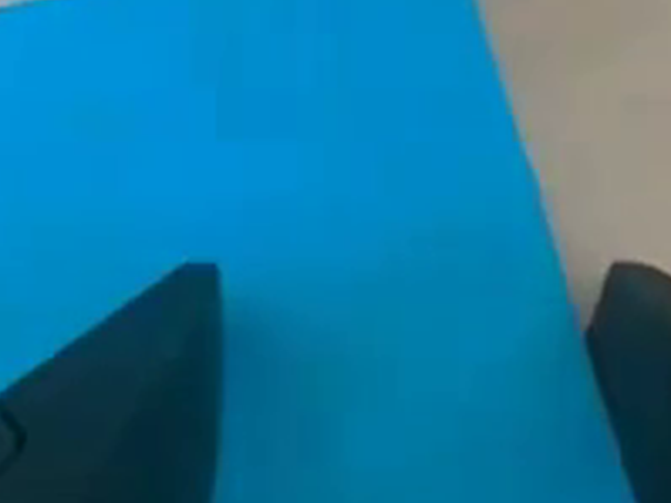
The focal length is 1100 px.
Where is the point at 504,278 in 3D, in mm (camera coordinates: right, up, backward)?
(17, -3, -112)

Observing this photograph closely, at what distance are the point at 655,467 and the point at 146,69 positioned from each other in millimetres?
65

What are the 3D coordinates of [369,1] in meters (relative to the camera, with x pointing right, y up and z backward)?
(0.004, 0.027, -0.118)

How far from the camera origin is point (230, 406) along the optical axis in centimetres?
11.1

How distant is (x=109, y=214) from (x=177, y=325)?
0.028 metres

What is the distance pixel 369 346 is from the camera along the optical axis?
4.40 inches

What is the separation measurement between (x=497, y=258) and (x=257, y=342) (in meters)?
0.026

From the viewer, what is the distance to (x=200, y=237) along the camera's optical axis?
0.114m

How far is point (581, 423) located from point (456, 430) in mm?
12

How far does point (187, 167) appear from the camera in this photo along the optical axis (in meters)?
0.116

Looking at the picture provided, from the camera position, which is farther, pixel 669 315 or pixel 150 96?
pixel 150 96

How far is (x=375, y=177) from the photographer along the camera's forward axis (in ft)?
0.376

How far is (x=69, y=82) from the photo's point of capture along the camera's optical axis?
0.388 ft

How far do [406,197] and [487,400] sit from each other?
22mm

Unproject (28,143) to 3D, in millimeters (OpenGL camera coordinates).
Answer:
(-33, 12, -117)

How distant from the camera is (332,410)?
0.364ft

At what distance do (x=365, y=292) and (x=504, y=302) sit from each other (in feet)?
0.046

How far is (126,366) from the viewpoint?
0.277 feet

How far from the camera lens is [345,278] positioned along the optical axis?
11.3 centimetres
